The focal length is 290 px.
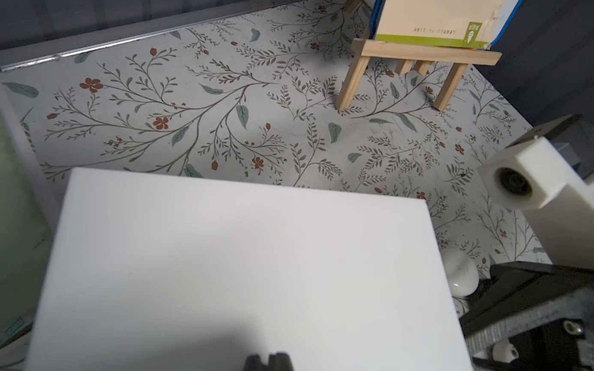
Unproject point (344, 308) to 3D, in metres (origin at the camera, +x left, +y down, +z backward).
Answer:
(-0.018, 0.045, -0.112)

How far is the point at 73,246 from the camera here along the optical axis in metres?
0.085

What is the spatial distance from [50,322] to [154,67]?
29.8 centimetres

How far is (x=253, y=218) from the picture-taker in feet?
0.375

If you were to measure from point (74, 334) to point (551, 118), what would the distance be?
2.472ft

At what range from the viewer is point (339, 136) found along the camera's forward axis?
372mm

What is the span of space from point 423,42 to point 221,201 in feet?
1.110

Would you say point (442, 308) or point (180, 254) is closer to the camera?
point (180, 254)

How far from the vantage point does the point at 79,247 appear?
85 millimetres

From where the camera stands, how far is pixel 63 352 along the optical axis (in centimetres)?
7.2

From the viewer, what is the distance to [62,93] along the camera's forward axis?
255 millimetres

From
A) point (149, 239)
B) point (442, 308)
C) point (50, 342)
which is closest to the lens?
point (50, 342)

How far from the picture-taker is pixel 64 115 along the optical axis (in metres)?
0.246

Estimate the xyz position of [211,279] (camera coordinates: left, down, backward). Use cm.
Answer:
(3.0, 3.1, -9.7)

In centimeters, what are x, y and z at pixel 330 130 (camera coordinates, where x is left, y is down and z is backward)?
(-3.9, -6.3, -37.2)

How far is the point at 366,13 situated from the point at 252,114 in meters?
0.323

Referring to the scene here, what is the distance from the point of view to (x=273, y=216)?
11.8 cm

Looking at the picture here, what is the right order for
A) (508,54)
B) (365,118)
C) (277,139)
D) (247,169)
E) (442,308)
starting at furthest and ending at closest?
(508,54) → (365,118) → (277,139) → (247,169) → (442,308)

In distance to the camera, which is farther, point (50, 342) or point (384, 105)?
point (384, 105)

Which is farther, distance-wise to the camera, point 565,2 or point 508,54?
point 508,54

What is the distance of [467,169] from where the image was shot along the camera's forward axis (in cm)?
44.1

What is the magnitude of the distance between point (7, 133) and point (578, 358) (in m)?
0.310

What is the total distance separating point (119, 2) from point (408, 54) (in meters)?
0.336
